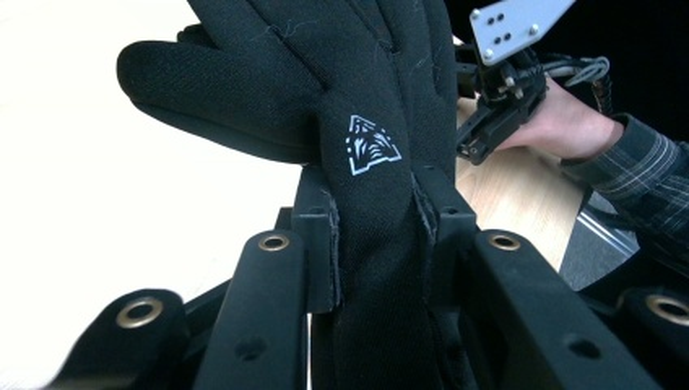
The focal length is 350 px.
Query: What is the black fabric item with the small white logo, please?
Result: It is a glove.
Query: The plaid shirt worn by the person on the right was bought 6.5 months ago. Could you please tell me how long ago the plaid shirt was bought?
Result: The plaid shirt was bought 6.5 months ago.
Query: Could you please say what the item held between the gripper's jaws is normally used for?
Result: Keeping a hand warm or protected
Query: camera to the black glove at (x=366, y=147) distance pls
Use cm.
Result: about 9.4 cm
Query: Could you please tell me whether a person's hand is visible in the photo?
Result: Yes, a person's hand is visible on the right.
